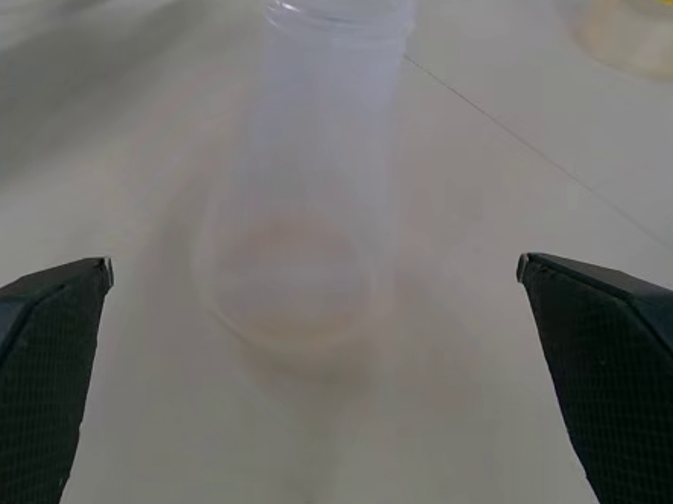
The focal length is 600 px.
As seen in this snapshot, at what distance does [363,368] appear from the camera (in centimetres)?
24.0

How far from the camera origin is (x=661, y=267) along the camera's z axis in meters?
0.316

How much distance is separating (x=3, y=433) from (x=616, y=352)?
72 mm

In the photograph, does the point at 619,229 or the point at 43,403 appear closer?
the point at 43,403

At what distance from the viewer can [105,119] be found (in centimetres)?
33.4

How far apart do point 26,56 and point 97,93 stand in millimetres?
66

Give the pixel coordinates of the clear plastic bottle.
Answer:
[307, 173]

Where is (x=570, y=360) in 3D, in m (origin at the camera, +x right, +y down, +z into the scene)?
(0.034, 0.016, 0.089)

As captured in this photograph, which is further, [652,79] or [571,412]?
[652,79]

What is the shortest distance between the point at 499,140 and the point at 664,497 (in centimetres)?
33.3

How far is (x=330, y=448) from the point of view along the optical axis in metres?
0.213

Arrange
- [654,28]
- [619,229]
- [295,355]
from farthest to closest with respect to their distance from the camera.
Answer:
[654,28] > [619,229] > [295,355]

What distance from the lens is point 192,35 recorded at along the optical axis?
1.362 feet

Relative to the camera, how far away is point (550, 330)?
0.096m

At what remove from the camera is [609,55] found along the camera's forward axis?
493mm

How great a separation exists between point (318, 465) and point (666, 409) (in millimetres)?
156

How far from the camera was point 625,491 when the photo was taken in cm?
7.6

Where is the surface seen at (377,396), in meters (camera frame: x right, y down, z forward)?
(0.015, 0.055, 0.231)
